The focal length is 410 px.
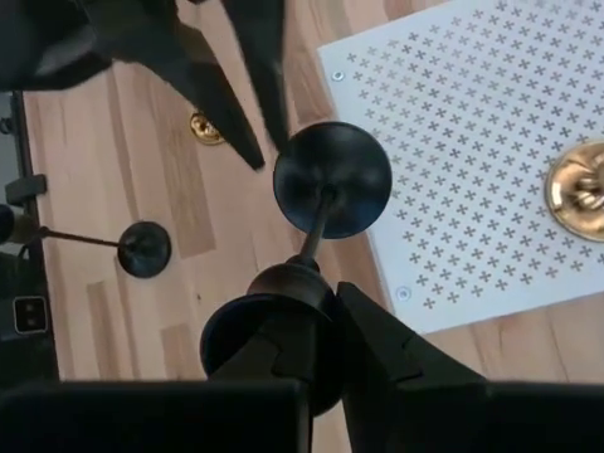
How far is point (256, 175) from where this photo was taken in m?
0.48

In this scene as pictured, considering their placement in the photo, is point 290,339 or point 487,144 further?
point 487,144

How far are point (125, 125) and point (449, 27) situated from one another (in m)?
0.41

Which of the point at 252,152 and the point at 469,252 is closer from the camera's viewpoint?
the point at 252,152

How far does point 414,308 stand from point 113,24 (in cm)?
23.5

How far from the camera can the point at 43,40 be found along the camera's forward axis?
0.539ft

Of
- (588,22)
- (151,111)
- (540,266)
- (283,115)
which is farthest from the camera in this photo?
(151,111)

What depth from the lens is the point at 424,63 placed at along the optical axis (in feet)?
1.01

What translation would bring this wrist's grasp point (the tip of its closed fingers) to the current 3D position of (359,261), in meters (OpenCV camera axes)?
(0.055, 0.019, 0.336)

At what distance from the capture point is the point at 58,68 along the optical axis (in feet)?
0.60

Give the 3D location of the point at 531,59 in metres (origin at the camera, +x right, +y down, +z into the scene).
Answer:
(0.163, -0.119, 0.294)

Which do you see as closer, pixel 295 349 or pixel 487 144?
pixel 295 349

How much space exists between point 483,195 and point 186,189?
13.37 inches

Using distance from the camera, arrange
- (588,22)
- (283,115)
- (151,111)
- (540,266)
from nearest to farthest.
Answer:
(283,115)
(540,266)
(588,22)
(151,111)

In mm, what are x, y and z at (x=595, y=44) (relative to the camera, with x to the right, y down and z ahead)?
(203, -126, 288)

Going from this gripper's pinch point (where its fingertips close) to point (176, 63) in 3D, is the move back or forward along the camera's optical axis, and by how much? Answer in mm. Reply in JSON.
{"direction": "forward", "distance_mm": 49}

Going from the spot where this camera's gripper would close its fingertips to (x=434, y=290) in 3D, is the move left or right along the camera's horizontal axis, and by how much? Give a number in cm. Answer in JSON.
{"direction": "right", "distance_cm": 8.3}

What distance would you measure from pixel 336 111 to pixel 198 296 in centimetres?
27.4

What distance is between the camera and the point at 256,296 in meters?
0.09

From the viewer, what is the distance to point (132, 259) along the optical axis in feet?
1.57

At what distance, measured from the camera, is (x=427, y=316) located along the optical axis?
275mm

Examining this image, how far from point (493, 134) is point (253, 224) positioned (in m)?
0.27

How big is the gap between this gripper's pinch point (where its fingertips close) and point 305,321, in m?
0.03

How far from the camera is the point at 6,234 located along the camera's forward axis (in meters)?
0.29

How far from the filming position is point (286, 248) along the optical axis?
46.1 centimetres

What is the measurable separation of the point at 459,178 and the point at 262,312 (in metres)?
0.24

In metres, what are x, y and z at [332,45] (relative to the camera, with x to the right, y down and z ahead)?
(0.024, -0.143, 0.322)
